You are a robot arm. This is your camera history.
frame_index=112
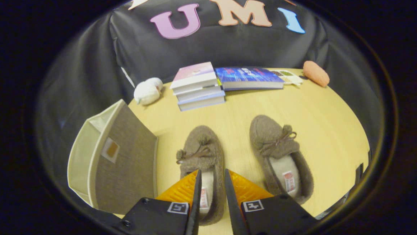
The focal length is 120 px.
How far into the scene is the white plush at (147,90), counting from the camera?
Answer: 48.8 cm
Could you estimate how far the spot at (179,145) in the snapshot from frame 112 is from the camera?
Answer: 31.5 cm
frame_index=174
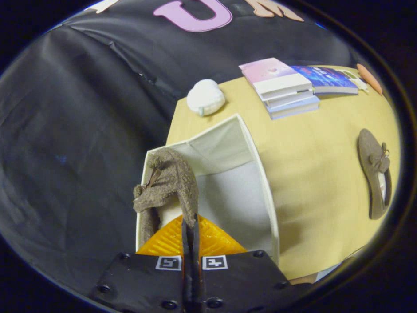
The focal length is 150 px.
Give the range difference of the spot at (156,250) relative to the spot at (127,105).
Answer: -47.1 cm
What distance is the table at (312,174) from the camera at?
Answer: 27.1 cm
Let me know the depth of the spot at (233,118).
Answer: 21.2 cm
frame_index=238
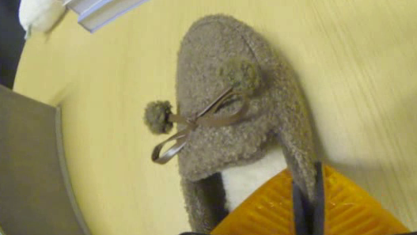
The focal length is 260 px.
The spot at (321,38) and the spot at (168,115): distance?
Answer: 15.7 cm
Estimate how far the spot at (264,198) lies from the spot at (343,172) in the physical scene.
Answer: 9.7 cm
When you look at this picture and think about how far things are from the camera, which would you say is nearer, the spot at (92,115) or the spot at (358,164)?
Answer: the spot at (358,164)
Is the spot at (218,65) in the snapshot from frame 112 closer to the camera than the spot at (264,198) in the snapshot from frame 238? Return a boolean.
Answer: false
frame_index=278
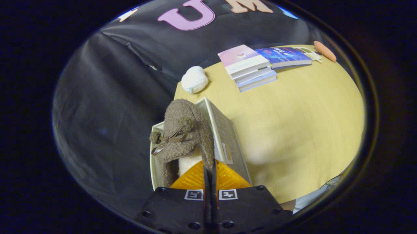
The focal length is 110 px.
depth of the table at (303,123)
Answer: 24.4 cm
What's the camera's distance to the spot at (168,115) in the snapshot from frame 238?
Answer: 17.3 cm
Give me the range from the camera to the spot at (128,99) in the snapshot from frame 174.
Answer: 55.0 cm
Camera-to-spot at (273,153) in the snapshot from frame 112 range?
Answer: 18.1 cm
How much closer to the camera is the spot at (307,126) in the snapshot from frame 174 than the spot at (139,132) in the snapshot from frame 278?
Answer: 16.2 cm
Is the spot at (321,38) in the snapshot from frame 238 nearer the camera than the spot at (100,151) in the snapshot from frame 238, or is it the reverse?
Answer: the spot at (321,38) in the snapshot from frame 238
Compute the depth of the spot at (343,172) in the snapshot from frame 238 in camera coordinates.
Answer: 17.8 cm
